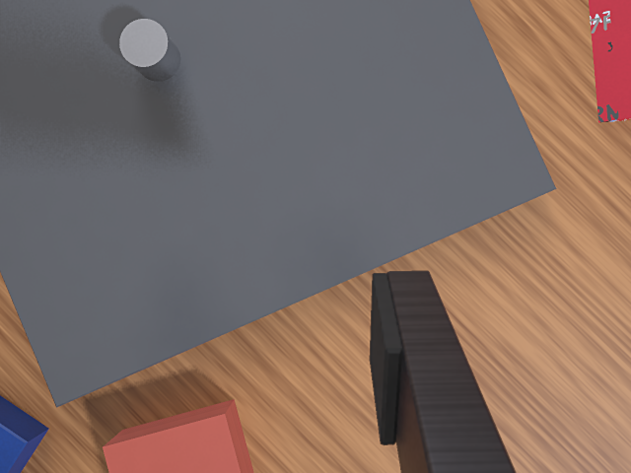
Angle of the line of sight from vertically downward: 2 degrees
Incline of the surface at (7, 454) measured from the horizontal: 0 degrees
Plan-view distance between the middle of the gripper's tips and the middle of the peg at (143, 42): 0.075 meters
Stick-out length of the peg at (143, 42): 0.013 meters
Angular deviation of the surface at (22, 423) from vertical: 0 degrees
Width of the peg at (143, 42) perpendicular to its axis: 0.014 meters
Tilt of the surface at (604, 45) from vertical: 61 degrees
